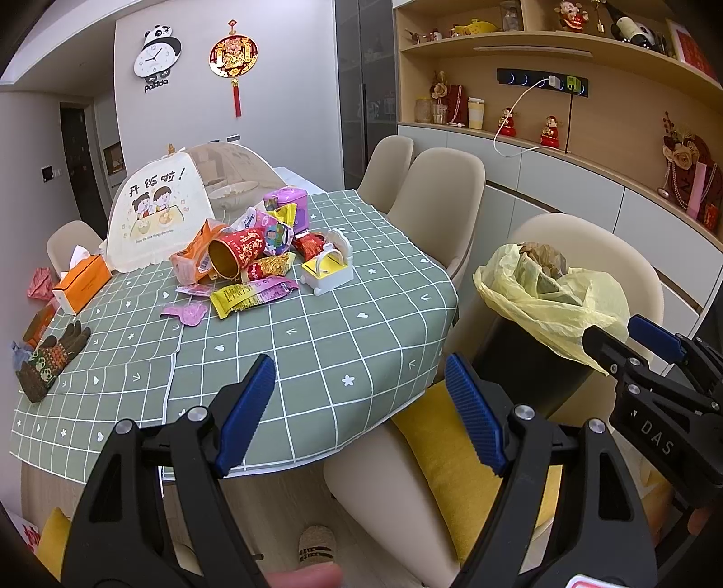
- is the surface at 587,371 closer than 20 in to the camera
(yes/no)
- Yes.
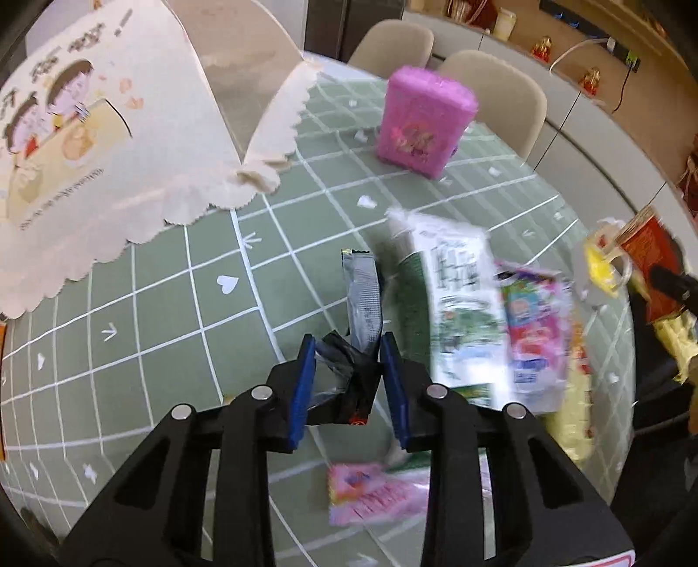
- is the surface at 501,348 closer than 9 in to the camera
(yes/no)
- Yes.
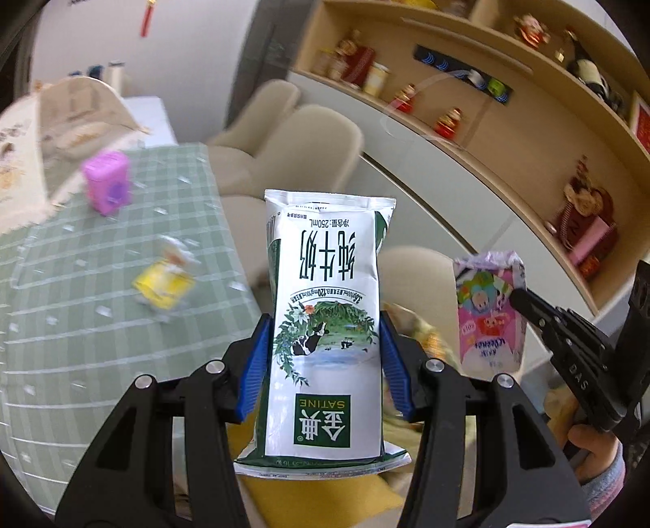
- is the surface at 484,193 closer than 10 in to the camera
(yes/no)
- No.
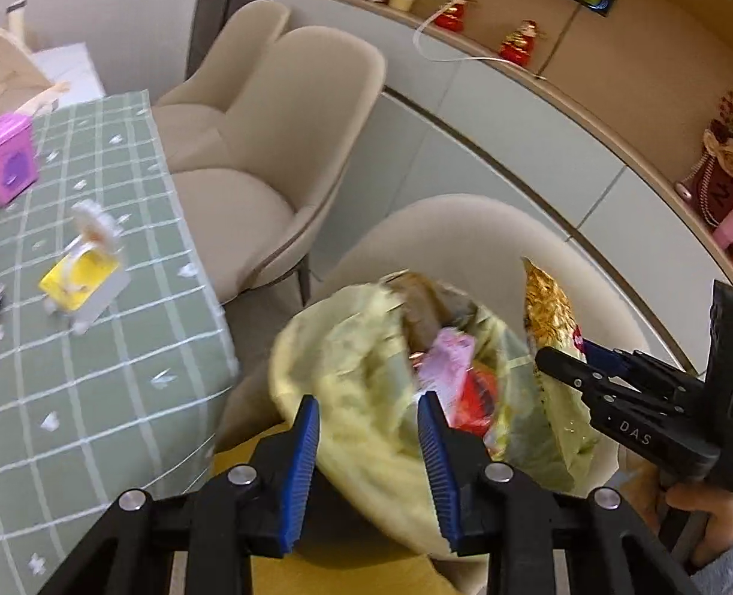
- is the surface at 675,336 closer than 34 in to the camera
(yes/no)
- Yes.
